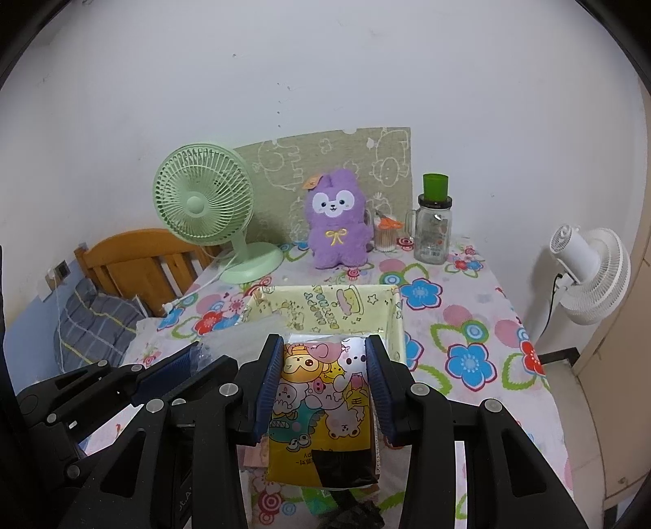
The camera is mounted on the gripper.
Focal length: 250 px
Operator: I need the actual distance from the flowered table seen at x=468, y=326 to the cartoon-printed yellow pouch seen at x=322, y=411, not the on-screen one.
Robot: 13.6 in
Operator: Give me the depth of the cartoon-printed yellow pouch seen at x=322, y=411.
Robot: 4.1 in
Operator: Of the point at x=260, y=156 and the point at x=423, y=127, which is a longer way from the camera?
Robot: the point at x=260, y=156
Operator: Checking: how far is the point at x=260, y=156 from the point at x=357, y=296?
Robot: 17.9 in
